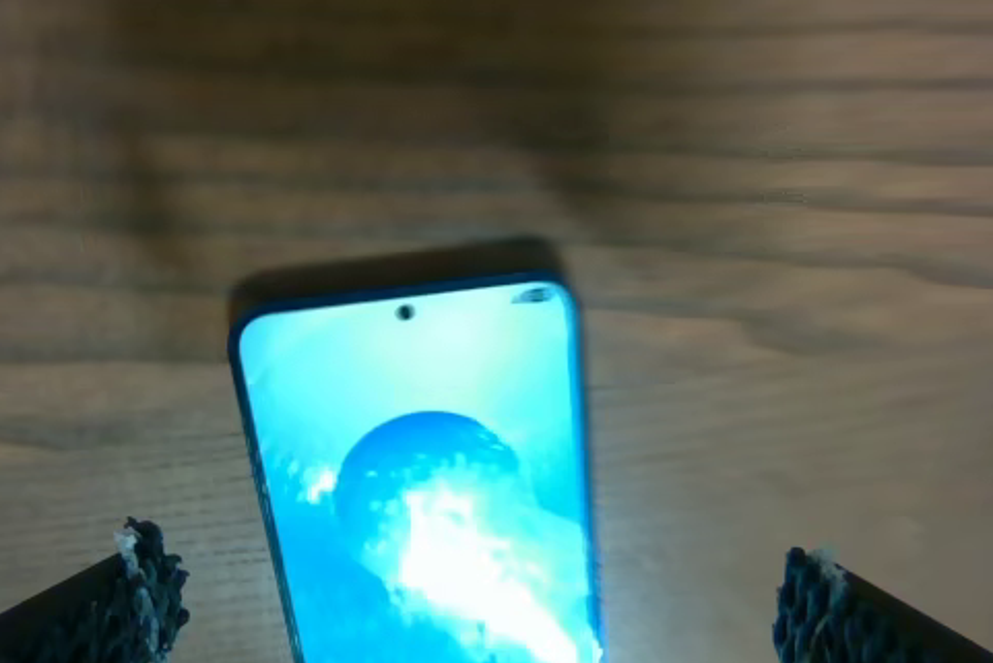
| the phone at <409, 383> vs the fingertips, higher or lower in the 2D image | higher |
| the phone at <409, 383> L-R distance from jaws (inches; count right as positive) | -0.6 |
